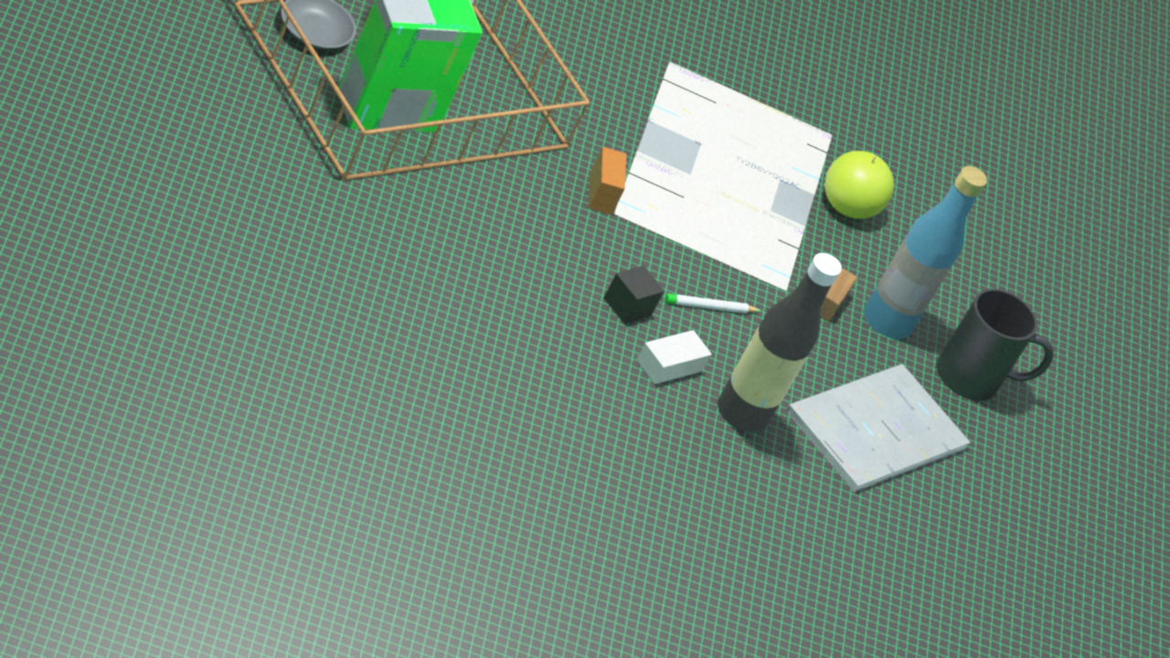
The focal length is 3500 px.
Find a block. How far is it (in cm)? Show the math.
Pixel: (607, 181)
Edges: (605, 212), (609, 149)
Apparent span = sqrt((609 - 605)^2 + (212 - 149)^2) = 63 px
True span ≈ 7.1 cm
Distance = focal length * true span / apparent span = 3500 * 7.1 / 63 = 394.4 cm
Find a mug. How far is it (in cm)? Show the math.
Pixel: (991, 345)
Edges: (970, 399), (1027, 306)
Apparent span = sqrt((1027 - 970)^2 + (399 - 306)^2) = 109 px
True span ≈ 12.0 cm
Distance = focal length * true span / apparent span = 3500 * 12.0 / 109 = 385.3 cm
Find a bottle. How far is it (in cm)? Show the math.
Pixel: (923, 260)
Edges: (906, 237), (951, 265)
Apparent span = sqrt((951 - 906)^2 + (265 - 237)^2) = 53 px
True span ≈ 5.8 cm
Distance = focal length * true span / apparent span = 3500 * 5.8 / 53 = 383.0 cm
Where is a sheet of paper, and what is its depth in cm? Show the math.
Pixel: (725, 175)
Edges: (642, 138), (808, 212)
Apparent span = sqrt((808 - 642)^2 + (212 - 138)^2) = 182 px
True span ≈ 20.9 cm
Distance = focal length * true span / apparent span = 3500 * 20.9 / 182 = 401.9 cm
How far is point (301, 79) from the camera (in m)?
3.85
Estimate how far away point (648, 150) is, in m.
3.98
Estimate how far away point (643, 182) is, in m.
3.94
